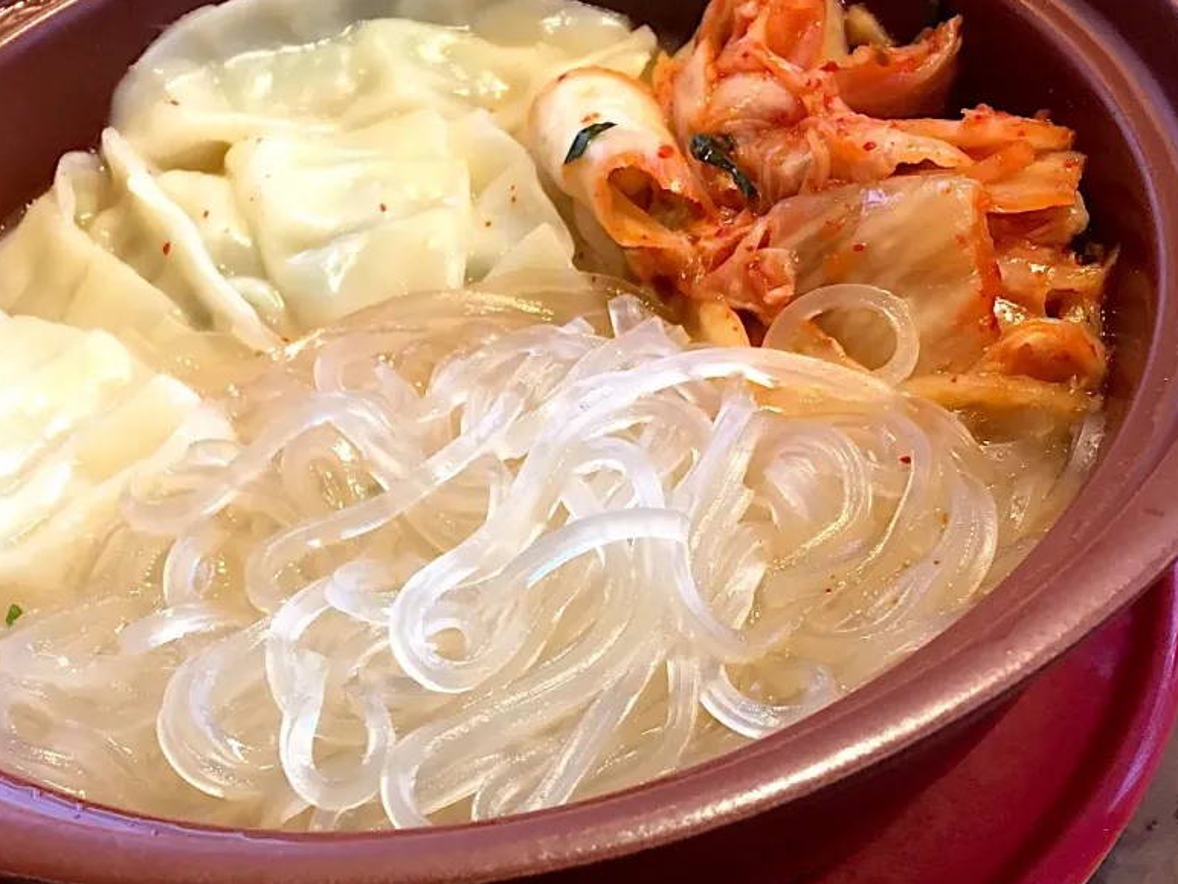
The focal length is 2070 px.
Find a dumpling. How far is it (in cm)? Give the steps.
Pixel: (359, 54)
Opposite edges: (118, 92), (649, 29)
Size in pixels = sqrt((649 - 118)^2 + (92 - 29)^2) = 535 px
Actual size ≈ 8.0 cm
Distance = focal length * actual size / size in pixels = 2070 * 8.0 / 535 = 31.0 cm
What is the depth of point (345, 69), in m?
0.311
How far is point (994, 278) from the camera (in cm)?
25.5
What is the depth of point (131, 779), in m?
0.237
